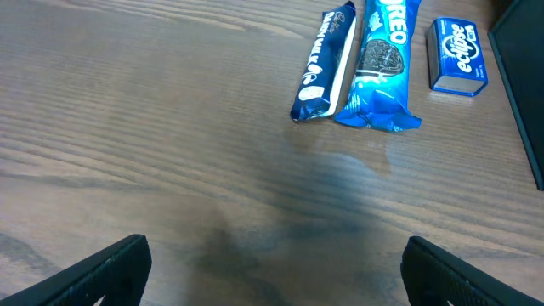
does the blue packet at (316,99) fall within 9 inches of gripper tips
yep
